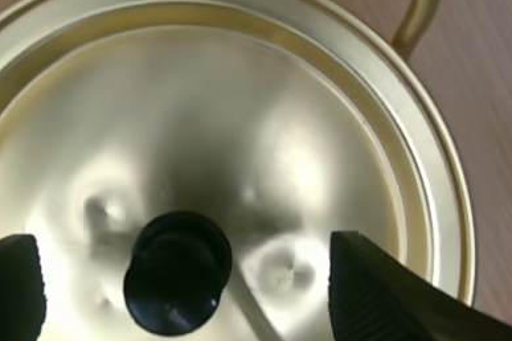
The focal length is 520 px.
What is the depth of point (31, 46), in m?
0.150
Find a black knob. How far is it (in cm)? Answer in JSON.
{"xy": [176, 270], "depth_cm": 12.4}
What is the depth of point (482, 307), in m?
0.218
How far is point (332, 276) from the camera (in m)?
0.117
